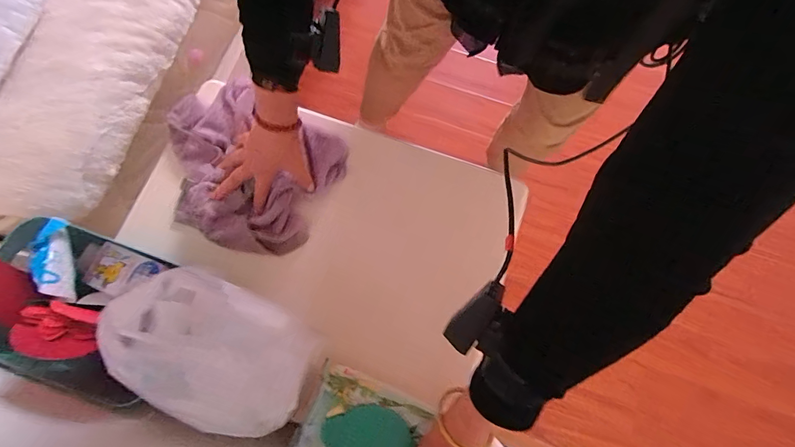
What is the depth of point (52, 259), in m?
0.42
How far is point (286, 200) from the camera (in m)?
0.55
